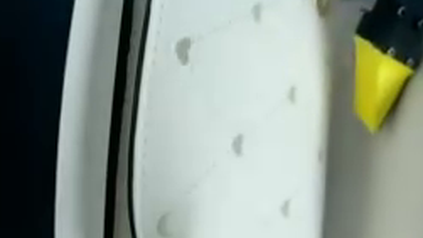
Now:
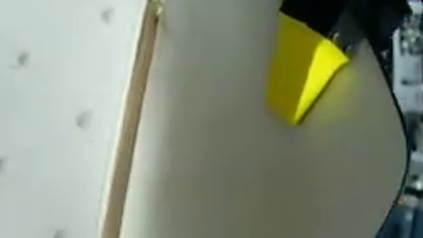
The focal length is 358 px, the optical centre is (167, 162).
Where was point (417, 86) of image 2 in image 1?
out of view
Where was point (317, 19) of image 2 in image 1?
moved
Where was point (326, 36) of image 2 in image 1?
moved
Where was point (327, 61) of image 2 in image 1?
moved
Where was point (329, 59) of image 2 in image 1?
moved
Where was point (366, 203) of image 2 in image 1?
moved
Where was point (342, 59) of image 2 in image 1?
moved
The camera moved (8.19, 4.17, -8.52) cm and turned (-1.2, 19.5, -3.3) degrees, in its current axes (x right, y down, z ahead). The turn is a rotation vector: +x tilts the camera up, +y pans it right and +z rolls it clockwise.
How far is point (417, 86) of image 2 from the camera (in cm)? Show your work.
Match in image 1: out of view, so can't triangulate
Depth by eye ~ 207.5 cm
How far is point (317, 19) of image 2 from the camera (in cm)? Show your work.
Match in image 1: it moved, so can't triangulate
Depth by eye ~ 11.2 cm
